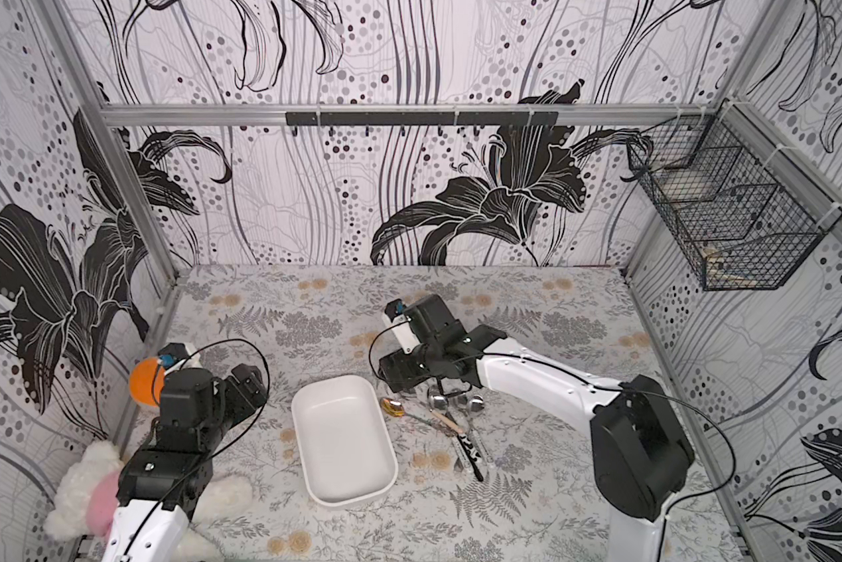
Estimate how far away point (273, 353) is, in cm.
108.2
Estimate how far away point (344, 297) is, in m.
1.188
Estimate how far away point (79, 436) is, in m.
0.912
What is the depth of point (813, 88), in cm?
76.0
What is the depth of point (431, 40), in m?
0.857
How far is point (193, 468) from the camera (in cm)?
53.3
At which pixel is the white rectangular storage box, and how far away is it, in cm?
(346, 441), 94.0 cm
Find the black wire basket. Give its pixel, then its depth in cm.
(729, 197), 91.1 cm
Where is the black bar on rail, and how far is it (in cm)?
(293, 119), 92.5 cm
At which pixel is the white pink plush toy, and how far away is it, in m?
(90, 492), 0.778 m
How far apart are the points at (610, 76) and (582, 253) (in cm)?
44.9
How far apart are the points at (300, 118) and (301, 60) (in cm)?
9.9
